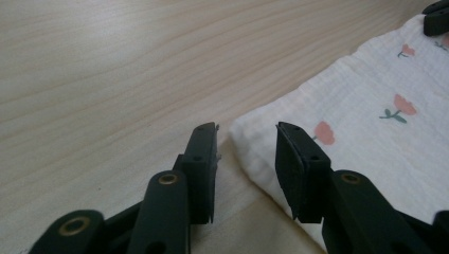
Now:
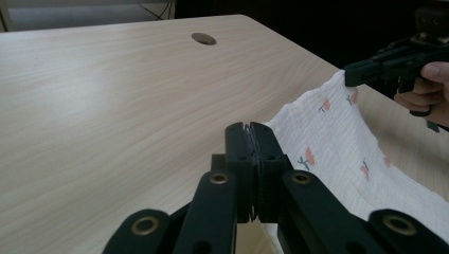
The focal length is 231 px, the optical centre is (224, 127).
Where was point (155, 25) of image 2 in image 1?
out of view
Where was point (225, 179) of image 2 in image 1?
on the gripper
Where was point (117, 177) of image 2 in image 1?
[153, 79]
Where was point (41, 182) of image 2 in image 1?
[48, 74]
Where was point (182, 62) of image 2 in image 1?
out of view
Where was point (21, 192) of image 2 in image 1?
[20, 84]
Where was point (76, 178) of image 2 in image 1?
[96, 74]
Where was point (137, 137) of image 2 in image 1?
[180, 29]
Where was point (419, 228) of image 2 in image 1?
on the gripper
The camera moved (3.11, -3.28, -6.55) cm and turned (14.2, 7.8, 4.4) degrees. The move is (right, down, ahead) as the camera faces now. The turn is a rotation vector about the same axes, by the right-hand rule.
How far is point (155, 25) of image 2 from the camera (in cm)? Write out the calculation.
Same point in image 1: out of view, so can't triangulate
Estimated depth ~ 41.4 cm
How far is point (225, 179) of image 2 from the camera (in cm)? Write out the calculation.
Same point in image 1: it moves with the camera, so can't triangulate
Estimated depth ~ 7.3 cm
